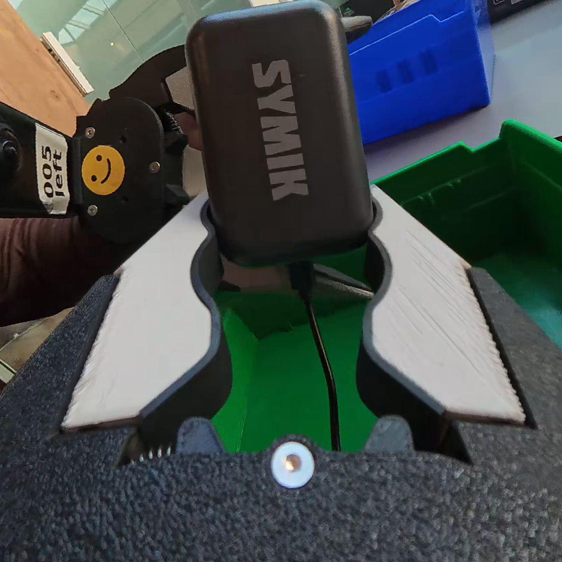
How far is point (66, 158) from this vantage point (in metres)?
0.187

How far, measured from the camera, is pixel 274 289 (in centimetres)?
18.3

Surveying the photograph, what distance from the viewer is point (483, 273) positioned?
9.2 cm

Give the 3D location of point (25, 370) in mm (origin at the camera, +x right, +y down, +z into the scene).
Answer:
(-46, 15, 73)

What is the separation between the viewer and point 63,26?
2.086 meters

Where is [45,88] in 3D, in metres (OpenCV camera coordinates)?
(-0.400, -0.334, 0.609)

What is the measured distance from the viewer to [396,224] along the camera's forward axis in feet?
0.352

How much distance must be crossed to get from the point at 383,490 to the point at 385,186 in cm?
26.2

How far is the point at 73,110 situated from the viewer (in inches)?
25.28

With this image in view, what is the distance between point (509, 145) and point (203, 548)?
0.975 feet

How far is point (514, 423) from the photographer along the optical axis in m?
0.064

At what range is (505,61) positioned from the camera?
1.334 feet

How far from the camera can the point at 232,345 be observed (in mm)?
348

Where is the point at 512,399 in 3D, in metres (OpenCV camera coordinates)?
(0.040, 0.020, 0.067)
